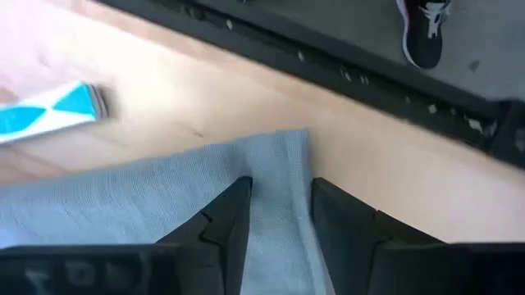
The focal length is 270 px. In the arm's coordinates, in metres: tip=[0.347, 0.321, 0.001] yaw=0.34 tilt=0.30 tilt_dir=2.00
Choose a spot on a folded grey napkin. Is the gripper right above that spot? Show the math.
Folded grey napkin: at (164, 192)
Going straight down, the gripper lands at: (286, 190)
Offset right in the picture ≈ -0.050 m
Offset up in the picture ≈ -0.001 m
Picture right, in the arm's axes = (cos(yaw), sin(yaw)) = (cos(0.34), sin(0.34)) = (0.943, 0.333)
Picture up, in the arm's axes = (-sin(yaw), cos(yaw)) = (-0.333, 0.943)
Move = offset right × picture right + offset up × picture up = -0.050 × (0.943, 0.333) + (-0.001) × (-0.333, 0.943) = (-0.047, -0.018) m
New position = tip + move = (0.347, 0.321) + (-0.047, -0.018) = (0.300, 0.303) m
Length of the move = √((-0.047)² + (-0.018)²) = 0.050 m
Lined up (within 0.02 m)? 0.050 ≥ 0.02, so no
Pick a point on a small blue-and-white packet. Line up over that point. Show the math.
Small blue-and-white packet: at (49, 115)
Going straight down, the gripper lands at: (286, 190)
Offset right in the picture ≈ -0.097 m
Offset up in the picture ≈ 0.030 m
Picture right, in the arm's axes = (cos(yaw), sin(yaw)) = (cos(0.34), sin(0.34)) = (0.943, 0.333)
Picture up, in the arm's axes = (-sin(yaw), cos(yaw)) = (-0.333, 0.943)
Move = offset right × picture right + offset up × picture up = -0.097 × (0.943, 0.333) + 0.030 × (-0.333, 0.943) = (-0.101, -0.004) m
New position = tip + move = (0.347, 0.321) + (-0.101, -0.004) = (0.246, 0.317) m
Length of the move = √((-0.101)² + (-0.004)²) = 0.101 m
Lined up before the move (within 0.02 m)? 0.101 ≥ 0.02, so no
